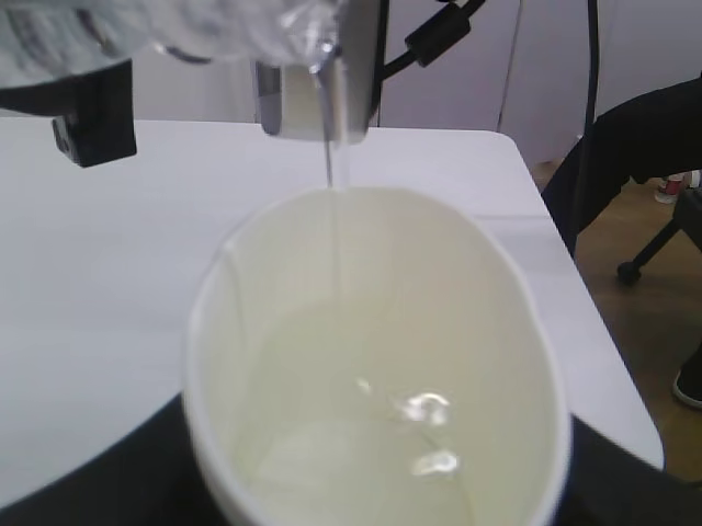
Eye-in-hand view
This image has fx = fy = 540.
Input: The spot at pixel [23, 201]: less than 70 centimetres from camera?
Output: yes
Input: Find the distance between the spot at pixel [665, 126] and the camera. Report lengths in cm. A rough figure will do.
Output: Maybe 90 centimetres.
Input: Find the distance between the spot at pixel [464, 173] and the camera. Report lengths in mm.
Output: Somewhere near 474 millimetres.
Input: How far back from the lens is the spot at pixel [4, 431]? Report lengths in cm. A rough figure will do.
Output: I'd estimate 25 centimetres.
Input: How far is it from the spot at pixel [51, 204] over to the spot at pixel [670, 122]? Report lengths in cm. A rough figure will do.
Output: I'd say 91 centimetres.
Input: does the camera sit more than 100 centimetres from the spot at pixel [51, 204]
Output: no
